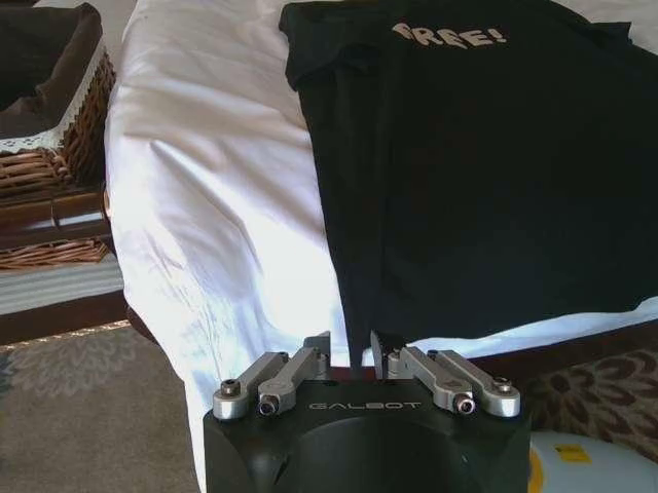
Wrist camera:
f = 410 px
[request] Depth estimate for the spot at pixel 23,149, please. (in centimeters)
[reply] 39.2 cm
[request] Which one is more in the foreground, the spot at pixel 85,271 or the spot at pixel 278,27?
[reply] the spot at pixel 85,271
[request] Work out which of the spot at pixel 263,255 and the spot at pixel 86,191 is closer to the camera.
[reply] the spot at pixel 263,255
[request] The spot at pixel 100,51 is how far from the camera? (in centimeters)
[reply] 54.2 cm
[request] The spot at pixel 86,295 — depth? (in centimeters)
[reply] 54.9 cm
[request] what's the real distance the spot at pixel 263,255 to the spot at pixel 278,27
(in centimeters)
[reply] 47.0 cm
